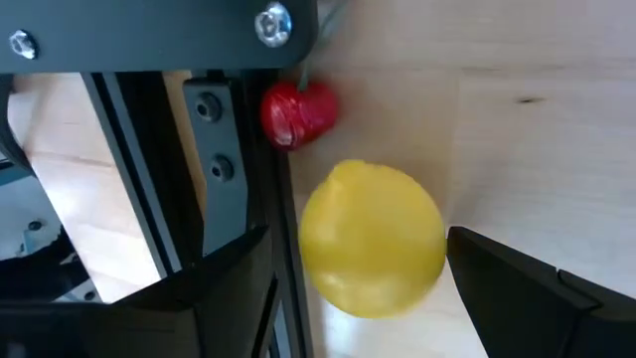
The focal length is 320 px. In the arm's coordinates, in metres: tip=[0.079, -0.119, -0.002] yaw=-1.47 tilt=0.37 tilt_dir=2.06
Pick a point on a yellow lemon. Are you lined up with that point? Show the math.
Yellow lemon: at (371, 239)
Spot straight below the gripper: (350, 238)
Error right in the picture ~ 0.009 m
Error up in the picture ~ 0.011 m
Picture right, in the arm's axes = (cos(yaw), sin(yaw)) = (cos(-1.47), sin(-1.47)) = (0.101, -0.995)
Picture up, in the arm's axes = (-sin(yaw), cos(yaw)) = (0.995, 0.101)
Move = error right * picture right + error up * picture up = 0.009 * (0.101, -0.995) + 0.011 * (0.995, 0.101) = (0.012, -0.008) m
New position = tip + move = (0.079, -0.119) + (0.012, -0.008) = (0.091, -0.127) m
Length of the move = sqrt(0.012**2 + (-0.008)**2) = 0.014 m
Lined up (within 0.02 m)? 0.014 < 0.02, so yes
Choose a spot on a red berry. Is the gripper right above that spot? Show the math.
Red berry: at (298, 111)
Spot straight below the gripper: (350, 238)
Error right in the picture ~ -0.018 m
Error up in the picture ~ 0.042 m
Picture right, in the arm's axes = (cos(yaw), sin(yaw)) = (cos(-1.47), sin(-1.47)) = (0.101, -0.995)
Picture up, in the arm's axes = (-sin(yaw), cos(yaw)) = (0.995, 0.101)
Move = error right * picture right + error up * picture up = -0.018 * (0.101, -0.995) + 0.042 * (0.995, 0.101) = (0.040, 0.022) m
New position = tip + move = (0.079, -0.119) + (0.040, 0.022) = (0.119, -0.097) m
Length of the move = sqrt(0.040**2 + 0.022**2) = 0.046 m
Lined up (within 0.02 m)? 0.046 >= 0.02, so no
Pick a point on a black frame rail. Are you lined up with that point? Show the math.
Black frame rail: at (199, 129)
Spot straight below the gripper: (350, 238)
Error right in the picture ~ -0.049 m
Error up in the picture ~ 0.035 m
Picture right, in the arm's axes = (cos(yaw), sin(yaw)) = (cos(-1.47), sin(-1.47)) = (0.101, -0.995)
Picture up, in the arm's axes = (-sin(yaw), cos(yaw)) = (0.995, 0.101)
Move = error right * picture right + error up * picture up = -0.049 * (0.101, -0.995) + 0.035 * (0.995, 0.101) = (0.030, 0.052) m
New position = tip + move = (0.079, -0.119) + (0.030, 0.052) = (0.109, -0.067) m
Length of the move = sqrt(0.030**2 + 0.052**2) = 0.060 m
Lined up (within 0.02 m)? 0.060 >= 0.02, so no
